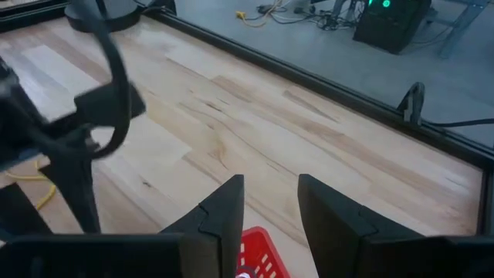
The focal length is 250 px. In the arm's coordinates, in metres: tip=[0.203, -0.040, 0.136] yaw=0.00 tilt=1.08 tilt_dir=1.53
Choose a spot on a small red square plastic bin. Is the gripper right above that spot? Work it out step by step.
Small red square plastic bin: pixel (259, 263)
Going straight down, the gripper lands at: (246, 272)
Offset right in the picture ≈ 0.010 m
Offset up in the picture ≈ 0.005 m
Picture right, in the arm's axes = (cos(yaw), sin(yaw)) = (cos(0.00), sin(0.00)) = (1.000, 0.000)
Picture up, in the arm's axes = (-sin(yaw), cos(yaw)) = (0.000, 1.000)
Move = offset right × picture right + offset up × picture up = 0.010 × (1.000, 0.000) + 0.005 × (0.000, 1.000) = (0.010, 0.005) m
Goal = tip + move = (0.203, -0.040) + (0.010, 0.005) = (0.213, -0.035) m
Length of the move = √(0.010² + 0.005²) = 0.011 m
Lined up (within 0.02 m)? 0.011 < 0.02, so yes
